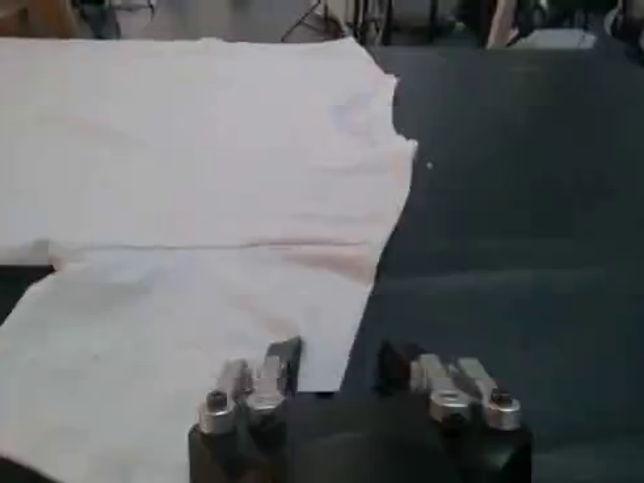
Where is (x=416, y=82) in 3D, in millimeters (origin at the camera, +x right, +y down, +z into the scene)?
(103, -174, 469)

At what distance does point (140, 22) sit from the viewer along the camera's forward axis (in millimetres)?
3377

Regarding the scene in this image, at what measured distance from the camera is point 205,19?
343.7 cm

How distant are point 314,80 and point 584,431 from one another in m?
0.414

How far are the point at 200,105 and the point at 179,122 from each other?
0.040 m

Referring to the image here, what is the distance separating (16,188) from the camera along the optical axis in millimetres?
321

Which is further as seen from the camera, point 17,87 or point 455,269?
point 17,87

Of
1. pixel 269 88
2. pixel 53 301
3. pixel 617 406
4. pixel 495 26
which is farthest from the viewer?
pixel 495 26

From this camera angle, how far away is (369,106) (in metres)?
0.430

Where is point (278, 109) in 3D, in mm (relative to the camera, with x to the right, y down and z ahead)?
(-43, -132, 431)

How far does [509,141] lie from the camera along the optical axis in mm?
374

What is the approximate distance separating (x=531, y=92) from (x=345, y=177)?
0.254 metres

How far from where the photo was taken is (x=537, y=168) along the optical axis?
342 millimetres

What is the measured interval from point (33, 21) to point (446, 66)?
3.749 feet

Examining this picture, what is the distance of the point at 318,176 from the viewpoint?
343 mm

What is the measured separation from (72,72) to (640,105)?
2.066 feet

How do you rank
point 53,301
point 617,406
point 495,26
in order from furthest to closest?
1. point 495,26
2. point 53,301
3. point 617,406

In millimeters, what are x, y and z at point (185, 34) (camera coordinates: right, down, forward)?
(-1007, -1523, 3166)

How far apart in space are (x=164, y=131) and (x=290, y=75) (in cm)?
16.7

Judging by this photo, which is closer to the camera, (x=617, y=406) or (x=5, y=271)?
(x=617, y=406)

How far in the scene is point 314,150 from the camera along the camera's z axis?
1.222 feet

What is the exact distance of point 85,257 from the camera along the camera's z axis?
268 mm
